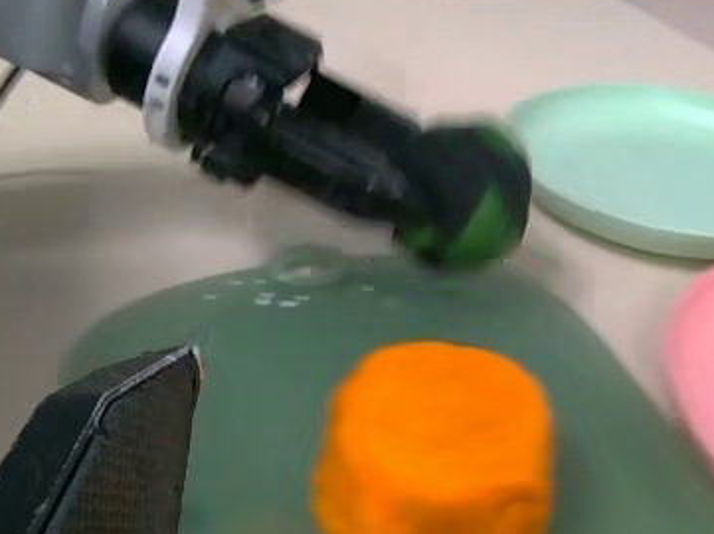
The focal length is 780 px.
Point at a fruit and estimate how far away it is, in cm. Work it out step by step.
Pixel: (434, 489)
Endpoints: (323, 448), (553, 489)
Apparent size = sqrt((553 - 323)^2 + (489 - 448)^2) = 234 px
True size: about 6.3 cm
Distance from the camera = focal length * true size / apparent size = 780 * 6.3 / 234 = 21.0 cm
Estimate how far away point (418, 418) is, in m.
0.21
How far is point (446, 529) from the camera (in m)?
0.20
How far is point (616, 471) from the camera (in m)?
0.26
